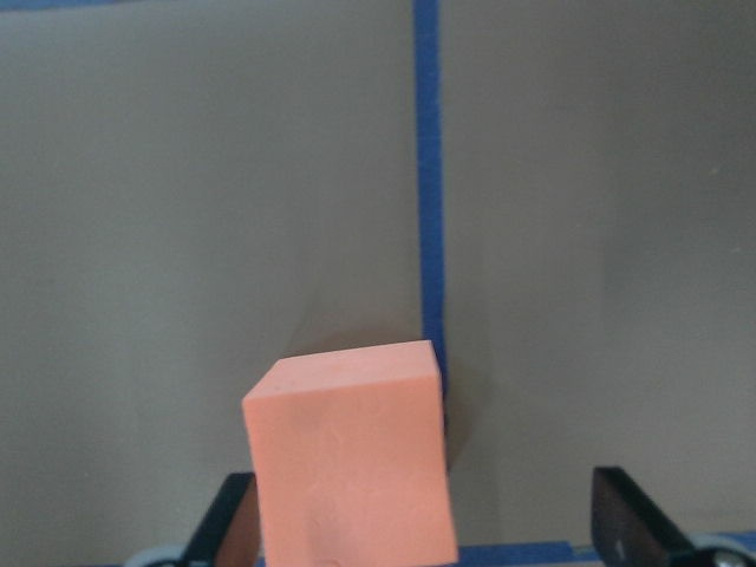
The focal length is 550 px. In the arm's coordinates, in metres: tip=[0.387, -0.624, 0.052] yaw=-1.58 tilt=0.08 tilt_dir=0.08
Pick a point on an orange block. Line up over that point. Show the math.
Orange block: pixel (345, 424)
Where the gripper would land: (420, 478)
Offset right in the picture ≈ -0.022 m
Offset up in the picture ≈ 0.017 m
Picture right, in the arm's axes = (cos(yaw), sin(yaw)) = (cos(-1.58), sin(-1.58)) = (-0.009, -1.000)
Picture up, in the arm's axes = (-sin(yaw), cos(yaw)) = (1.000, -0.009)
Move = offset right * picture right + offset up * picture up = -0.022 * (-0.009, -1.000) + 0.017 * (1.000, -0.009) = (0.017, 0.022) m
Target = tip + move = (0.387, -0.624) + (0.017, 0.022) = (0.404, -0.602) m
Distance to move = sqrt(0.017^2 + 0.022^2) = 0.028 m
Lined up before moving (within 0.02 m)? 0.028 >= 0.02, so no
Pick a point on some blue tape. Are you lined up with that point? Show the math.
Blue tape: pixel (434, 189)
Where the gripper would land: (420, 478)
Offset right in the picture ≈ 0.010 m
Offset up in the picture ≈ 0.093 m
Picture right, in the arm's axes = (cos(yaw), sin(yaw)) = (cos(-1.58), sin(-1.58)) = (-0.009, -1.000)
Picture up, in the arm's axes = (-sin(yaw), cos(yaw)) = (1.000, -0.009)
Move = offset right * picture right + offset up * picture up = 0.010 * (-0.009, -1.000) + 0.093 * (1.000, -0.009) = (0.093, -0.011) m
Target = tip + move = (0.387, -0.624) + (0.093, -0.011) = (0.480, -0.635) m
Distance to move = sqrt(0.093^2 + (-0.011)^2) = 0.094 m
Lined up (within 0.02 m)? 0.094 >= 0.02, so no
